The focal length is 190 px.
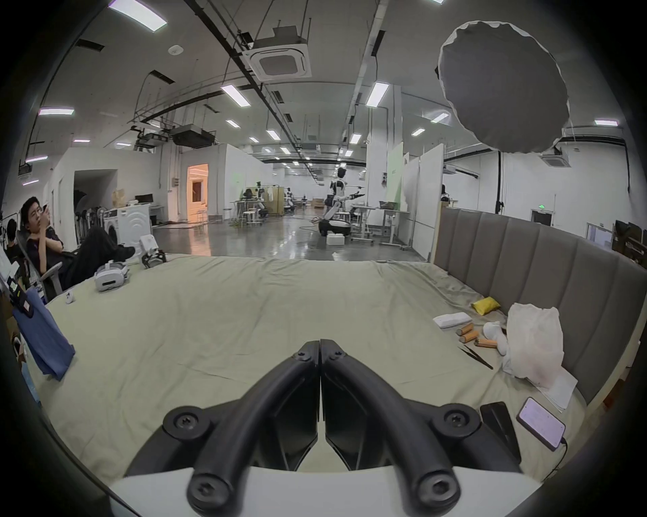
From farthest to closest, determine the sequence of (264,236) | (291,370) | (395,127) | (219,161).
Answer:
(219,161)
(395,127)
(264,236)
(291,370)

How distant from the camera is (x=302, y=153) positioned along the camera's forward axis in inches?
260.99

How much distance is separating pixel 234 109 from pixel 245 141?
1.450 metres

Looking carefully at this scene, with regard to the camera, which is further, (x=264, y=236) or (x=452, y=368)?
(x=264, y=236)

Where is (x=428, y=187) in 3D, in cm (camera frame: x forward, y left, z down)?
(257.5, -162.5, -110.9)

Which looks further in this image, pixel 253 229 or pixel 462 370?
pixel 253 229

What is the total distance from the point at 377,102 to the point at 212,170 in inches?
231.68

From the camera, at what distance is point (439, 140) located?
19.074ft

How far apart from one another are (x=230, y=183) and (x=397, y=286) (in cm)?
713.1

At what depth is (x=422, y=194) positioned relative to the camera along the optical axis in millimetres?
2817

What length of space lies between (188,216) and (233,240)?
405.5 centimetres

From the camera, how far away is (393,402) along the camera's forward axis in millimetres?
50

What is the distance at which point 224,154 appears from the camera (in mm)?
5616

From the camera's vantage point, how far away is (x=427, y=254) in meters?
2.600

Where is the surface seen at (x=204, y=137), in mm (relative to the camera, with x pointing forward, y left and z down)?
(5001, 4193, -4287)

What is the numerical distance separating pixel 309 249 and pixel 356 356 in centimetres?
290.3

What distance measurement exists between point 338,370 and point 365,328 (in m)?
0.457

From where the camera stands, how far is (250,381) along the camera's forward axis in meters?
0.301

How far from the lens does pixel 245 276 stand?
0.781 m

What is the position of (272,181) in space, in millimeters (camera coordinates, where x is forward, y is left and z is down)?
(6657, 1940, -2926)

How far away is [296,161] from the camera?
21.082 ft

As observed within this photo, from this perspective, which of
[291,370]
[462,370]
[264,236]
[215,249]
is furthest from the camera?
[264,236]

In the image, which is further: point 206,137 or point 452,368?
point 206,137
